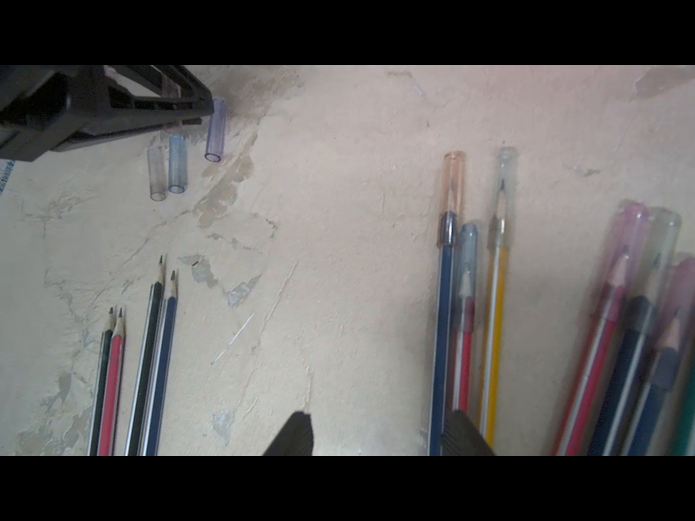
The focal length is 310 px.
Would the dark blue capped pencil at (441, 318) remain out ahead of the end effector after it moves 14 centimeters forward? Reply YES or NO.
NO
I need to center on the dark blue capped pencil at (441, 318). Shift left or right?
Right
